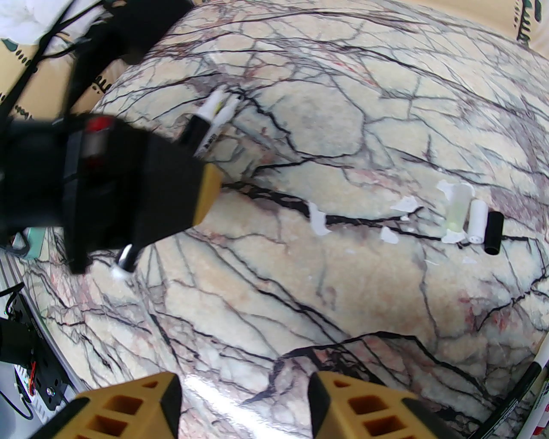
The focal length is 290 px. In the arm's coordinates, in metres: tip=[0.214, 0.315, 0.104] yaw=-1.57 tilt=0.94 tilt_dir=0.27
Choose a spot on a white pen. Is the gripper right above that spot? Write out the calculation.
White pen: at (227, 112)
Where the gripper would land: (305, 351)
Offset right in the picture ~ -0.062 m
Offset up in the picture ~ 0.233 m
Picture right, in the arm's axes = (cos(yaw), sin(yaw)) = (cos(-1.57), sin(-1.57)) = (0.001, -1.000)
Picture up, in the arm's axes = (-sin(yaw), cos(yaw)) = (1.000, 0.001)
Move = offset right * picture right + offset up * picture up = -0.062 * (0.001, -1.000) + 0.233 * (1.000, 0.001) = (0.233, 0.062) m
New position = tip + move = (0.214, 0.315) + (0.233, 0.062) = (0.447, 0.377) m
Length of the move = sqrt(0.233**2 + 0.062**2) = 0.241 m
Lined up (within 0.02 m)? 0.241 >= 0.02, so no
